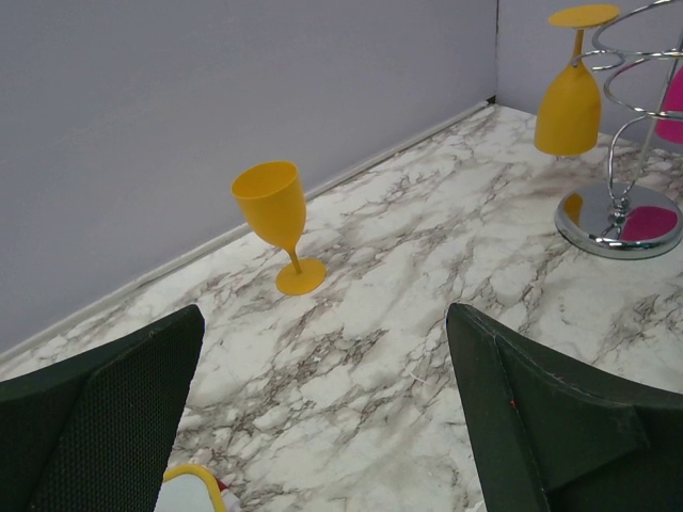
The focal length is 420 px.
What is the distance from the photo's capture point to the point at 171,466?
1.405 ft

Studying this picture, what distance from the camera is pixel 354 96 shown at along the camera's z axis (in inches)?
29.56

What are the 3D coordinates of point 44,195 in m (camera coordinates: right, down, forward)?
(-0.408, -0.089, 0.560)

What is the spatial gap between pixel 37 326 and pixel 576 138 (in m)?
0.833

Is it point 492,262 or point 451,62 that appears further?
point 451,62

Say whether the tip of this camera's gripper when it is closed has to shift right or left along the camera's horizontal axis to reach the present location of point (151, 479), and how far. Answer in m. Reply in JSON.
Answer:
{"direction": "left", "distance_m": 0.043}

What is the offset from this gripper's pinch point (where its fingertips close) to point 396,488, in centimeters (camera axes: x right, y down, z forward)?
(5.3, 18.4, 22.3)

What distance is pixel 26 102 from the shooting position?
504 millimetres

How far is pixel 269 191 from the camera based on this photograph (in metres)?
0.532

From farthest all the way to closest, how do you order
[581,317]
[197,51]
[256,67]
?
[256,67]
[197,51]
[581,317]

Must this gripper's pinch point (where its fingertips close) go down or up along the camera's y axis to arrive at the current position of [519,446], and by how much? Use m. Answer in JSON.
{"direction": "down", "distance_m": 0.022}

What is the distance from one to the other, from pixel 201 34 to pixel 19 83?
0.228 m

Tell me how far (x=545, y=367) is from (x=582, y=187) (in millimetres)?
643

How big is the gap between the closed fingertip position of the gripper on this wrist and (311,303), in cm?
41.8

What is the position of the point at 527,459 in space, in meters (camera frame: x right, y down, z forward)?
(0.039, 0.042, 0.088)

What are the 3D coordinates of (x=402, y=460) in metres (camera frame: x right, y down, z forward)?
(0.054, 0.186, 0.389)

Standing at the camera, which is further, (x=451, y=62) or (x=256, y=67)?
(x=451, y=62)

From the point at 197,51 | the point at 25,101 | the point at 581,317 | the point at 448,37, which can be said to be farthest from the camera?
the point at 448,37

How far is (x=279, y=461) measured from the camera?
0.411m

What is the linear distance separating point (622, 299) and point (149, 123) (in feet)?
2.135

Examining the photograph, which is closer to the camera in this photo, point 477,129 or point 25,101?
point 25,101

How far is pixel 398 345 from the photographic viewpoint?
48.7 centimetres

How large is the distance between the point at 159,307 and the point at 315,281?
238mm

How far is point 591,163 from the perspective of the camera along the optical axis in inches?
26.51

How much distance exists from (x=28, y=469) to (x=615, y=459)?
9.0 cm

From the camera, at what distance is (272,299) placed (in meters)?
0.583

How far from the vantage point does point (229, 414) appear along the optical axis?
1.511 ft
